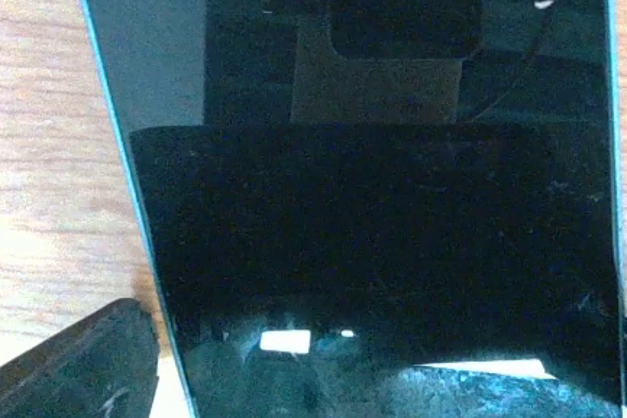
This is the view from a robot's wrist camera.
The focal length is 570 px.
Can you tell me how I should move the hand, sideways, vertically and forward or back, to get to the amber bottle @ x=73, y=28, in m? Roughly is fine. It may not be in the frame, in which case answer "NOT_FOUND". NOT_FOUND
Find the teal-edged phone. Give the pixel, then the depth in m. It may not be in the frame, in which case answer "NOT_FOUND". x=358, y=67, 0.08 metres
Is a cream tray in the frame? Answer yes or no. No
